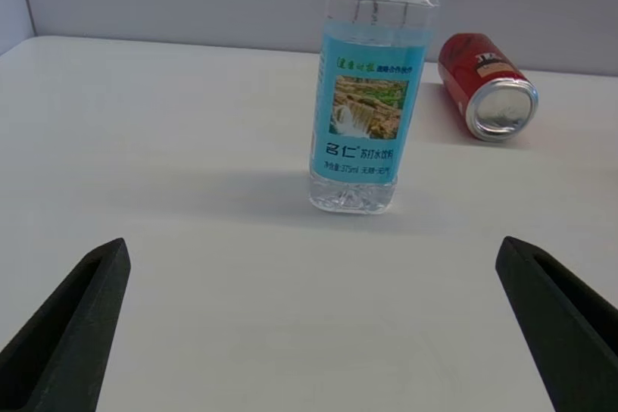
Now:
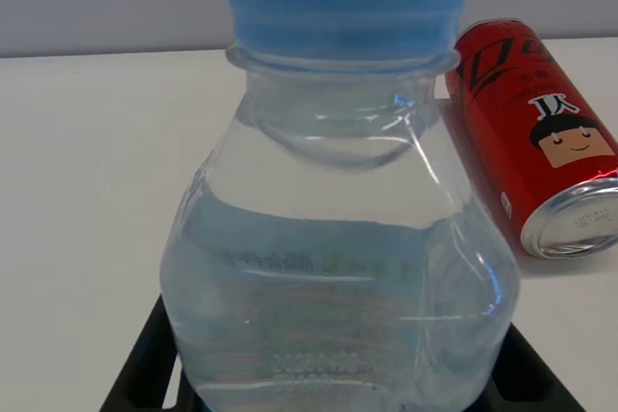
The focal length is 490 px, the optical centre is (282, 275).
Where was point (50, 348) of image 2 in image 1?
[201, 137]
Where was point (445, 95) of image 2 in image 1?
[439, 80]
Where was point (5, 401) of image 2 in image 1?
[179, 148]
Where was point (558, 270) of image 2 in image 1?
[490, 145]
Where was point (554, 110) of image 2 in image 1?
[487, 58]
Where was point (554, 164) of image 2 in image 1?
[482, 76]
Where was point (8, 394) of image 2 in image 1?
[180, 147]
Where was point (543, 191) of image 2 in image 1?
[474, 88]
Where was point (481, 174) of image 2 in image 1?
[453, 110]
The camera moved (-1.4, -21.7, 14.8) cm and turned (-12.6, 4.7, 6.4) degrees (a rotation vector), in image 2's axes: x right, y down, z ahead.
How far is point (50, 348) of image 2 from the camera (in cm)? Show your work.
Match in image 1: (201, 137)
Lens distortion: small
With the camera's turn undone = (201, 137) rotated by (12.6, -4.7, -6.4) degrees = (126, 21)
Parallax in y = 21 - 348 = -327 px
Pixels from centre = 21 - 275 = -254 px
Depth = (focal length * move down - pixels from centre * move ahead) / parallax = (490 * (-21.7) - (-254) * 14.8) / (-327) = (-10633 - (-3759.2)) / (-327) = -6873.8 / (-327) = 21.0 cm
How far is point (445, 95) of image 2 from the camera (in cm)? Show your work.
Match in image 1: (439, 80)
Lens distortion: small
With the camera's turn undone = (439, 80) rotated by (12.6, -4.7, -6.4) degrees = (381, -69)
Parallax in y = -69 - 95 = -164 px
Pixels from centre = -69 - 275 = -344 px
Depth = (focal length * move down - pixels from centre * move ahead) / parallax = (490 * (-21.7) - (-344) * 14.8) / (-164) = (-10633 - (-5091.2)) / (-164) = -5541.8 / (-164) = 33.8 cm
